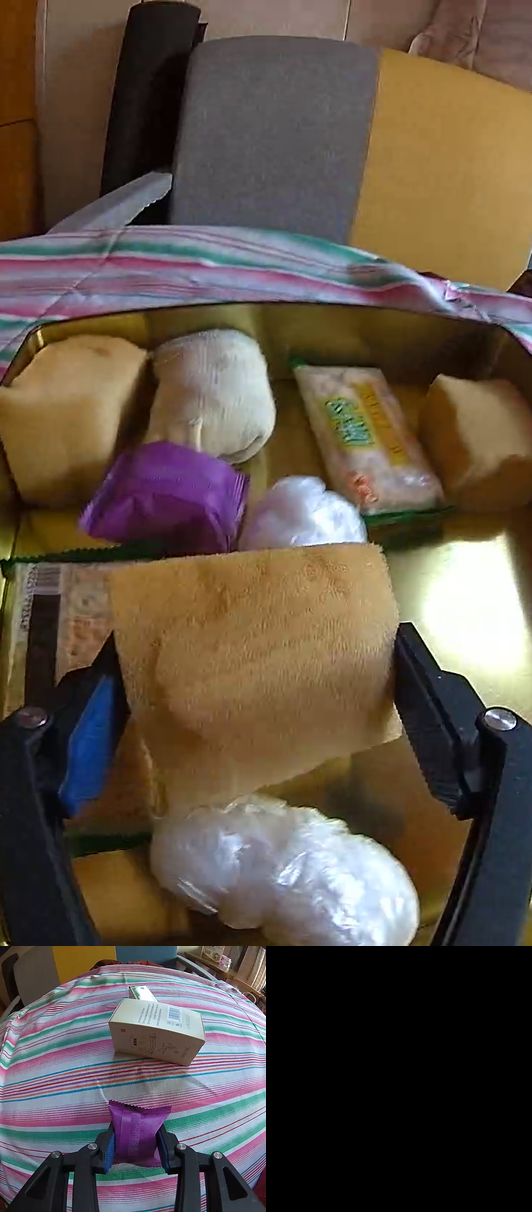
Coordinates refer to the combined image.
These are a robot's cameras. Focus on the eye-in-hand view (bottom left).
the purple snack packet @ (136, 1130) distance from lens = 9.4 cm
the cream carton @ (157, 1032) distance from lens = 11.3 cm
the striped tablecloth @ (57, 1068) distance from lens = 15.2 cm
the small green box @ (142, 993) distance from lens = 16.9 cm
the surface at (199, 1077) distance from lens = 14.2 cm
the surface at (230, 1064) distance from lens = 14.8 cm
